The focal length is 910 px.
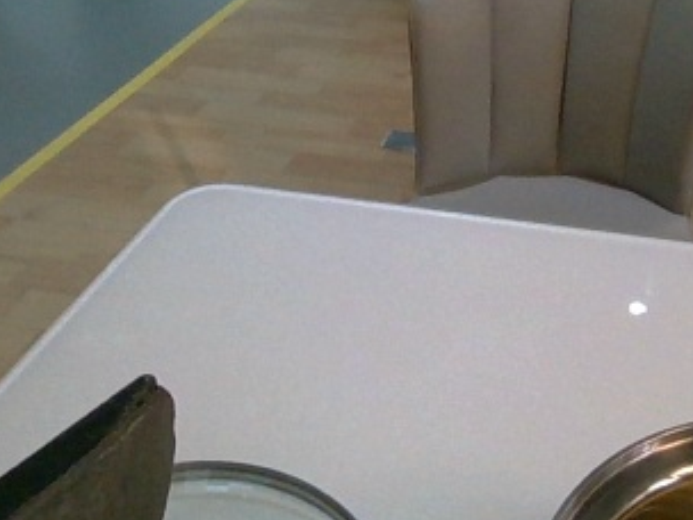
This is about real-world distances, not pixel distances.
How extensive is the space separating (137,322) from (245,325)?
0.269 ft

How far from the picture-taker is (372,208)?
2.800 ft

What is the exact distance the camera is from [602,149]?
1439mm

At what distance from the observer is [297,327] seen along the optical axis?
71.3 cm

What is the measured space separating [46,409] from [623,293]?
1.444 feet

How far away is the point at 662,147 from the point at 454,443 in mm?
897

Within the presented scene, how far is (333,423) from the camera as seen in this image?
2.040 feet

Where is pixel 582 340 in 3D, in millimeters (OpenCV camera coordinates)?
(180, 62, 680)

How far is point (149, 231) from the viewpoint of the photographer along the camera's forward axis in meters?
0.836

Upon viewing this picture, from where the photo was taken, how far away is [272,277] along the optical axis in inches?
30.32

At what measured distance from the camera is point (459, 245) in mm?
795

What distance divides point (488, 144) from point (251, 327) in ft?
2.820

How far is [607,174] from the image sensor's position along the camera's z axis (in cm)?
145.3

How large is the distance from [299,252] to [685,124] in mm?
756

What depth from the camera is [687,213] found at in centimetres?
136.3

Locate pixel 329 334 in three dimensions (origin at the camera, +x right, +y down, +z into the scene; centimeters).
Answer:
(-1.1, 5.6, 70.3)

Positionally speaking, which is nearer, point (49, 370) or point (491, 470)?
point (491, 470)

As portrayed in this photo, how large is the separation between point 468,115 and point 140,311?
0.824m

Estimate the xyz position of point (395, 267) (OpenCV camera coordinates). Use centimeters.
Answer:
(4.3, 0.6, 77.1)
